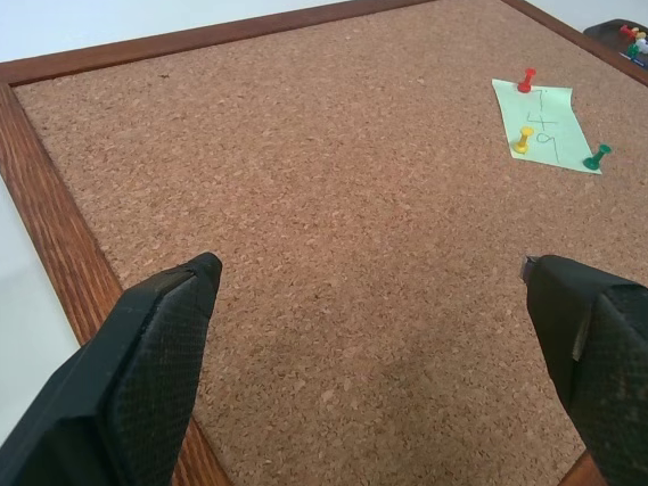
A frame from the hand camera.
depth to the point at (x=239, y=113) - 221 millimetres
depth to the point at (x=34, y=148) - 185 millimetres
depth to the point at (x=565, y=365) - 83 millimetres
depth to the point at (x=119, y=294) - 149 millimetres
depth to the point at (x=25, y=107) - 201 millimetres
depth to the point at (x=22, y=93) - 206 millimetres
